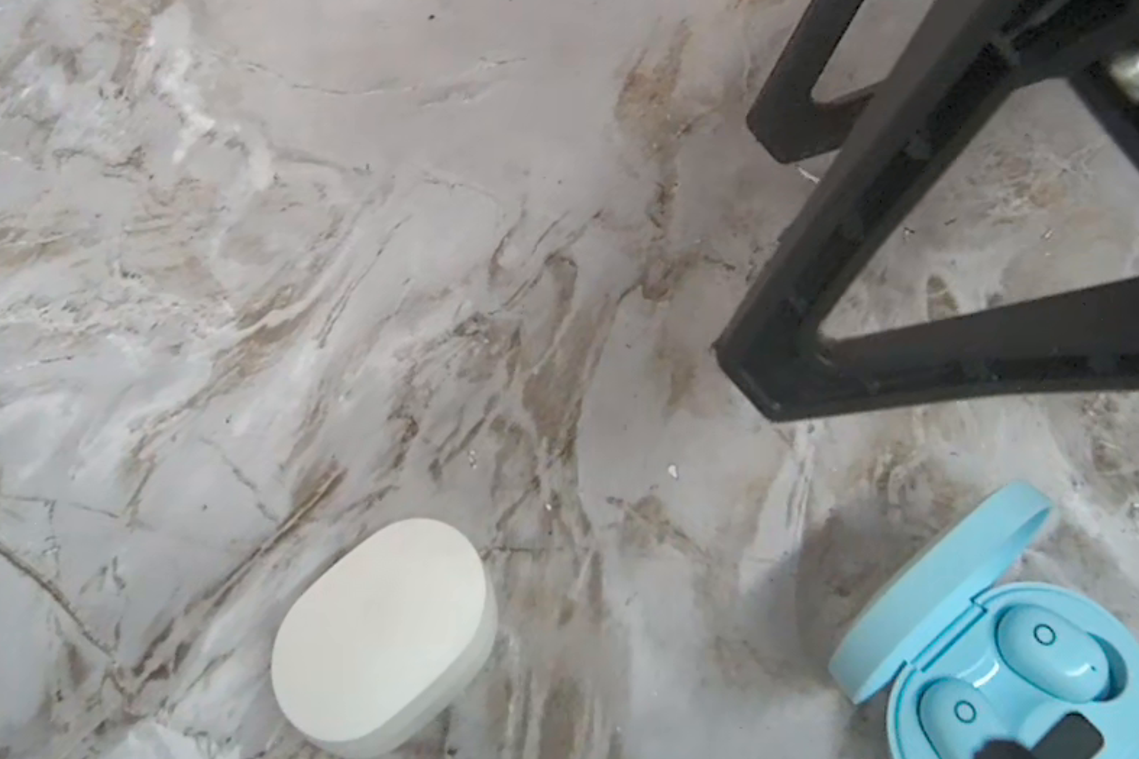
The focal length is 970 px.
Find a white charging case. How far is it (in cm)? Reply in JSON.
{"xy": [382, 640], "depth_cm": 23.9}
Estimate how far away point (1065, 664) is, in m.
0.21
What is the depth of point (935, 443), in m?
0.26
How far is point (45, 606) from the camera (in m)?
0.29
